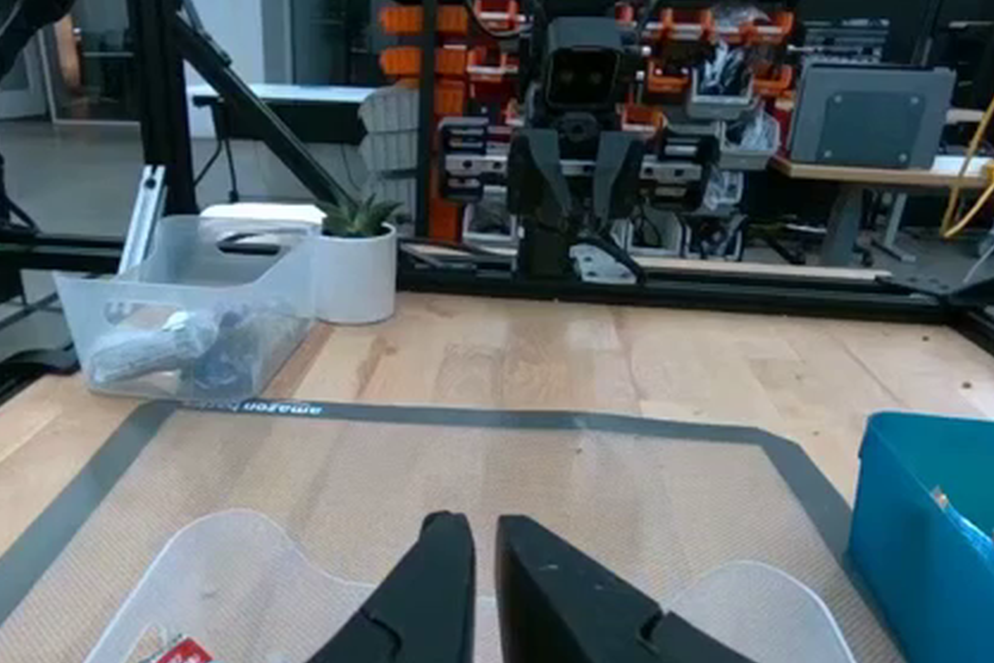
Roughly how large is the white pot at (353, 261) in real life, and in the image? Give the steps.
Physical size ≈ 7.0 cm
Edges: (355, 239), (355, 323)
Apparent size = 323 − 239 = 84 px
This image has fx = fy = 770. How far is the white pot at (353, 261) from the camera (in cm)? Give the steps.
Distance from the camera = focal length × physical size ÷ apparent size = 770 × 7.0 ÷ 84 = 64.2 cm
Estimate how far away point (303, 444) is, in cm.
47.8
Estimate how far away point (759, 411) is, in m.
0.54
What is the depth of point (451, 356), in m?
0.61
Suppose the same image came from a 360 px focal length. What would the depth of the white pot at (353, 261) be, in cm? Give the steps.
Distance from the camera = focal length × physical size ÷ apparent size = 360 × 7.0 ÷ 84 = 30.0 cm
